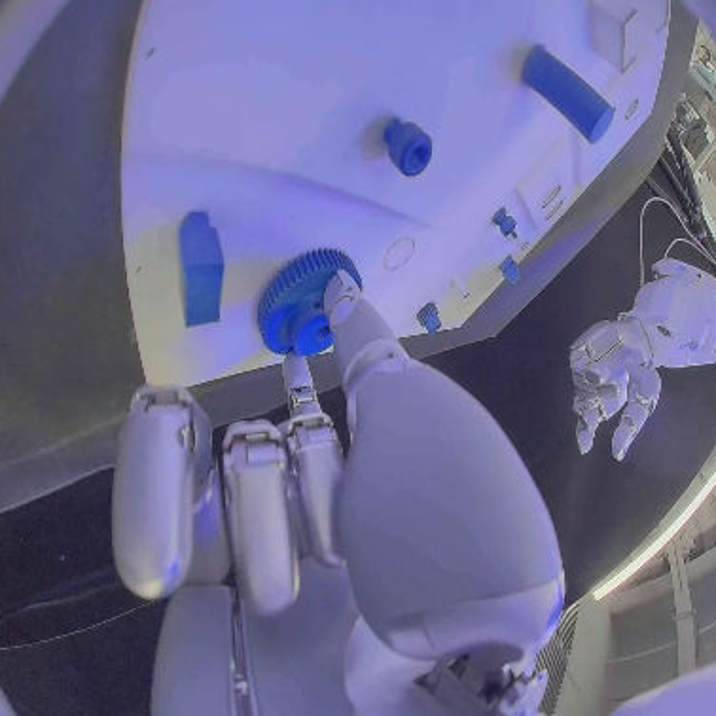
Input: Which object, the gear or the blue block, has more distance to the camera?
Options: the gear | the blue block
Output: the gear
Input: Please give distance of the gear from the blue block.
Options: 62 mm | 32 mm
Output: 62 mm
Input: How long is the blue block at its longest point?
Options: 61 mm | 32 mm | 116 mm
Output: 32 mm
